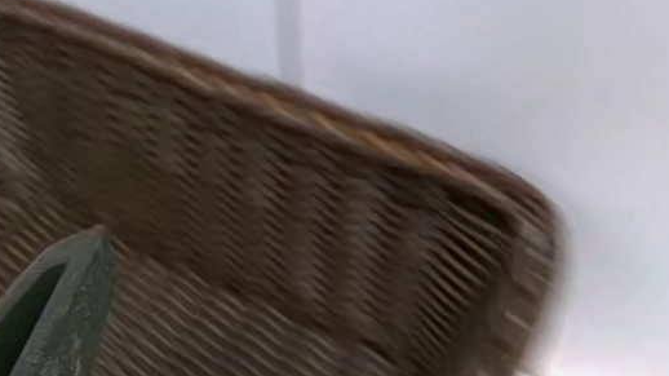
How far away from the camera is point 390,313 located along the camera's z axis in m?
0.331

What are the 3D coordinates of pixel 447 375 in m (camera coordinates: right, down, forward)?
(0.038, 0.063, 0.275)

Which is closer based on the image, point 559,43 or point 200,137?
point 559,43

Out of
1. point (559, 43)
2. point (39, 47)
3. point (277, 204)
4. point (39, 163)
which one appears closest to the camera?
point (559, 43)

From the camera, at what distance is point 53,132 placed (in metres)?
0.377

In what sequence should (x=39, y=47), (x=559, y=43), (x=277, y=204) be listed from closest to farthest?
(x=559, y=43) < (x=277, y=204) < (x=39, y=47)

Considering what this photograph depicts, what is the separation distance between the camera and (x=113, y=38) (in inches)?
13.26

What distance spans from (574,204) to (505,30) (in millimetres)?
66

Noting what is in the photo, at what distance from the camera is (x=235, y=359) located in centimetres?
34.6

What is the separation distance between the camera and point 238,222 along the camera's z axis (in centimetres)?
34.6

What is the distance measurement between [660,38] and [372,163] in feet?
0.345

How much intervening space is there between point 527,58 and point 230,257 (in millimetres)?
162

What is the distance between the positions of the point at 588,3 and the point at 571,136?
0.149 ft

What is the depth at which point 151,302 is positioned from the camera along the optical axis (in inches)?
14.42

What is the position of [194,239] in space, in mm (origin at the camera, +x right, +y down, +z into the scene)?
(-61, 23, 365)

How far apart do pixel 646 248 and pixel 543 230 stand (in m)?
0.042

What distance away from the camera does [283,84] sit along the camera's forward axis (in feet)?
1.036

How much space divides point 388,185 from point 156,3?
0.372ft

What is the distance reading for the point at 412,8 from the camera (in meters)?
0.267

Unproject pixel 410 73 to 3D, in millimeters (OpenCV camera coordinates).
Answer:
(25, -37, 283)

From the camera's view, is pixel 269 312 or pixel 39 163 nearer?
pixel 269 312

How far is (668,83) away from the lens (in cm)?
23.7
